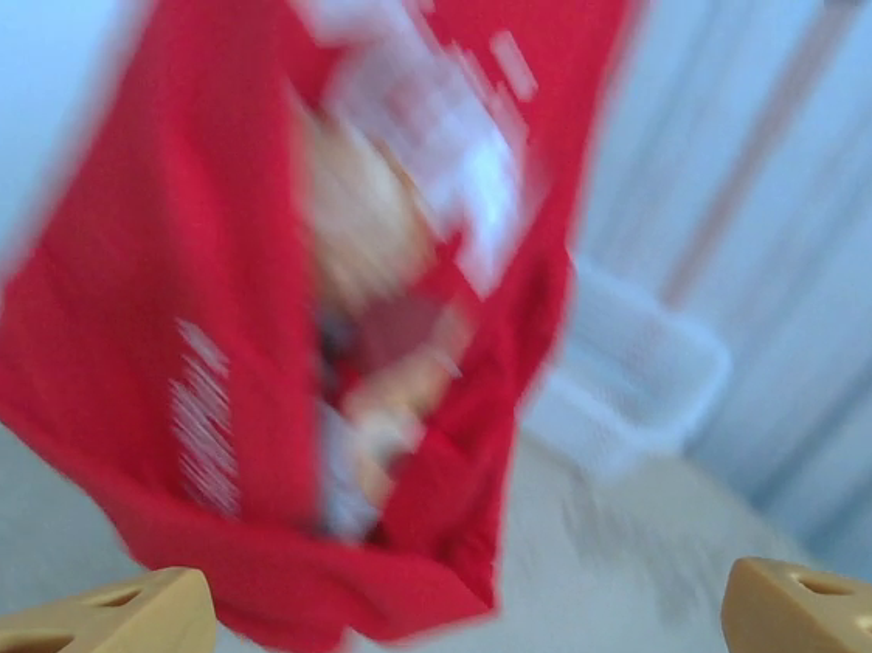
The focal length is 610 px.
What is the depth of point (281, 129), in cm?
16.0
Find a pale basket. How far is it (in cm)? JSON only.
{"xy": [635, 390], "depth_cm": 76.8}
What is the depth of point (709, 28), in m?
0.640
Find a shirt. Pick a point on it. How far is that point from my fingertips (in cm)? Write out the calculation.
Where the fingertips would meet: pixel (462, 588), depth ≈ 9.4 cm
Shirt: pixel (249, 310), depth ≈ 18.6 cm
Forward = object depth − fingertip depth = 18.6 − 9.4 = 9.2 cm
Right of the fingertips ≈ -6.5 cm
Down from the fingertips ≈ -5.2 cm
Straight-line distance = √(forward² + right² + down²) = √(9.2² + (-6.5)² + (-5.2)²) = 12.4 cm
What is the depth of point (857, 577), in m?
0.672
